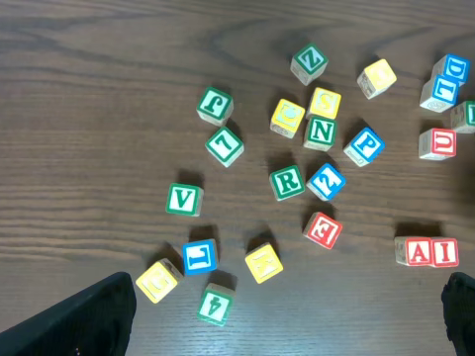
For a loop over y counting up from 0 in top-left-origin pixel coordinates, which is reached first, the yellow-faced cube near column 327, row 99 or the yellow cube near column 262, row 261?
=> the yellow-faced cube
To get rid of the yellow-faced cube near column 327, row 99 with a single half-width crop, which side should I cut away, left or right?
=> right
Reading the photo row by row from the bottom, which of the yellow-faced cube near column 327, row 99 or the yellow cube near column 262, row 261 would you reach first?
=> the yellow cube
Is the left half of the image free of the yellow-faced cube near column 327, row 99?
=> yes
